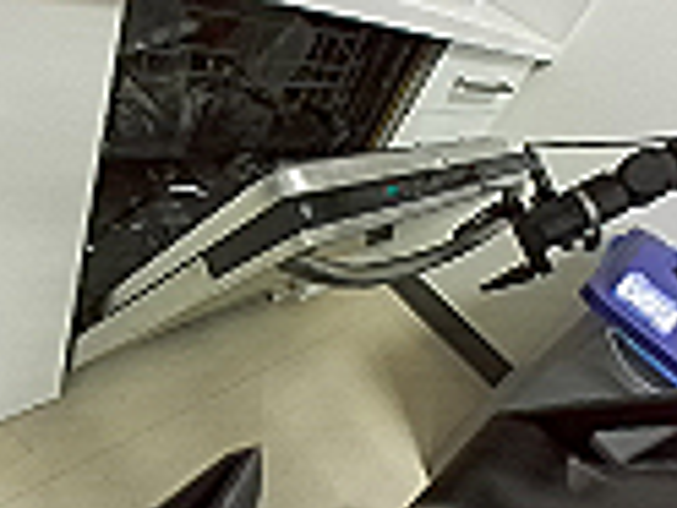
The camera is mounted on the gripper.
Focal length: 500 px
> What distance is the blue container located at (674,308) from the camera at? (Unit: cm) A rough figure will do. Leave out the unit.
93
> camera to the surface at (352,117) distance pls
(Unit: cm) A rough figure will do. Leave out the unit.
108
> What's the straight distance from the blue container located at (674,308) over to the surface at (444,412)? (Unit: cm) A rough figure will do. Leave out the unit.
72
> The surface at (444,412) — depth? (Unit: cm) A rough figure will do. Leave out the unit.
147
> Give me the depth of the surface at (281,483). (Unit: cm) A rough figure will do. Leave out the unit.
108
